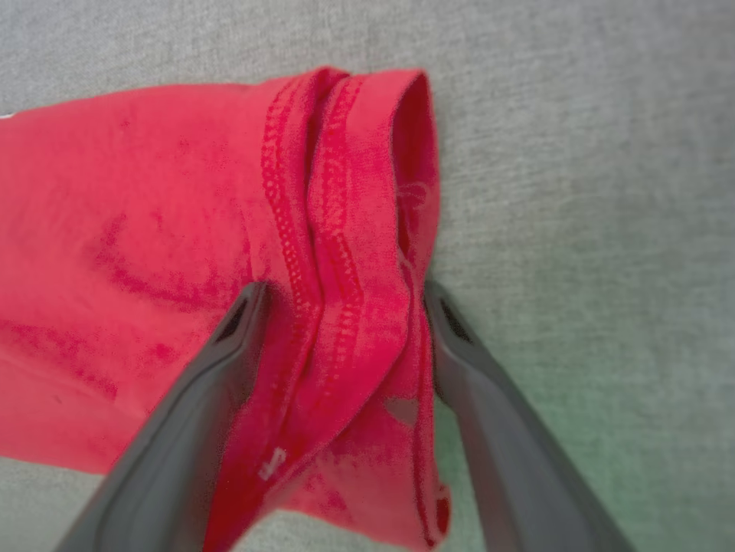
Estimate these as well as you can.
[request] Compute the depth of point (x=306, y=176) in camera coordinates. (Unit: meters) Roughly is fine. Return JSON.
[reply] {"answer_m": 0.09}
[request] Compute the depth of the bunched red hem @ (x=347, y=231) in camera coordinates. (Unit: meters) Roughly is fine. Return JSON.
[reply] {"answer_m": 0.09}
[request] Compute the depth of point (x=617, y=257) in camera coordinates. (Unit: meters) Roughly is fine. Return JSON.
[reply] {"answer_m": 0.09}
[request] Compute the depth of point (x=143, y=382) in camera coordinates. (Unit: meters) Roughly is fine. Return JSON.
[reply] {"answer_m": 0.12}
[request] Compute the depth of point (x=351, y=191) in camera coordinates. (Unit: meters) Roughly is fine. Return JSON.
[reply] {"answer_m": 0.09}
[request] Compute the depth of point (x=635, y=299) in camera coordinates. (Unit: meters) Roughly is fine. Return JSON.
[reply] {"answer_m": 0.09}
